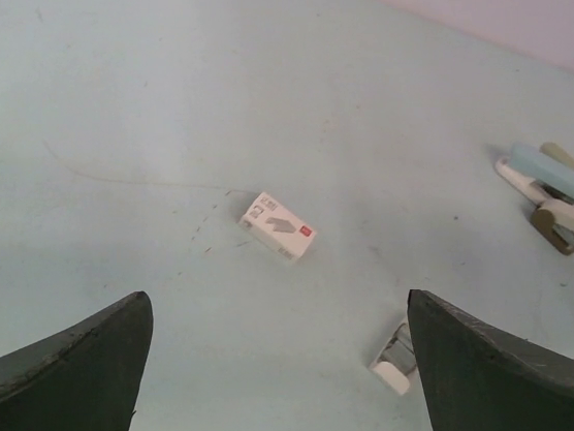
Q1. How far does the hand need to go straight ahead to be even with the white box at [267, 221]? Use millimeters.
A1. 151 millimeters

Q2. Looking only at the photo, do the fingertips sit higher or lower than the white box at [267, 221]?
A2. lower

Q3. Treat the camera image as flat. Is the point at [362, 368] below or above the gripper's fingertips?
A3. below

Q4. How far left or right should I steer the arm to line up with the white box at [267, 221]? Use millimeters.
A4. left: 10 millimeters

